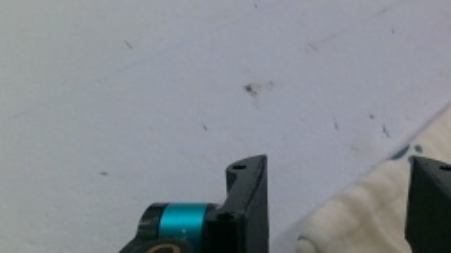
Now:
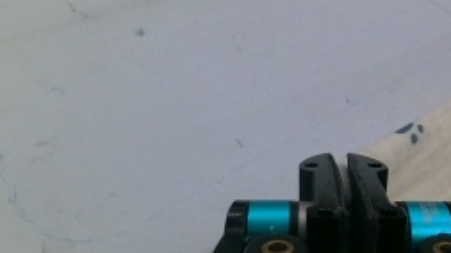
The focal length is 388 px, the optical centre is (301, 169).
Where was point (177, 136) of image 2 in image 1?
[57, 38]
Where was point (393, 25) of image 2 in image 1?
out of view
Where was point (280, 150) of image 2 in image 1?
[175, 51]
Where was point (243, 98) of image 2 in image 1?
[138, 3]
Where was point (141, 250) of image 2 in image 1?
[1, 148]
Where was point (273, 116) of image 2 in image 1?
[171, 20]
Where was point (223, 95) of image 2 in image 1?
out of view
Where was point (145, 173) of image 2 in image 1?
[14, 74]
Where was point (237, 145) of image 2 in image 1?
[126, 46]
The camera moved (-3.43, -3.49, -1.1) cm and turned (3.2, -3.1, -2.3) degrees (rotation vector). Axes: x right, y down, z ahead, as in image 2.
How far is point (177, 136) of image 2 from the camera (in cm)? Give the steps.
Match in image 1: (57, 38)
Lens distortion: small
Without the rotation = (57, 38) rotated by (-3.2, 3.1, 2.3) degrees = (94, 57)
Parallax in x = 94 − 177 = -83 px
Pixels from centre = 94 − 301 = -207 px
Depth = (focal length × move right − pixels from centre × move ahead) / parallax = (388 × (-3.43) − (-207) × (-1.1)) / (-83) = (-1330.84 − 227.7) / (-83) = -1558.54 / (-83) = 18.8 cm
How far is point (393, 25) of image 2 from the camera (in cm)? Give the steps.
Match in image 1: out of view, so can't triangulate
Depth ≈ 26.1 cm
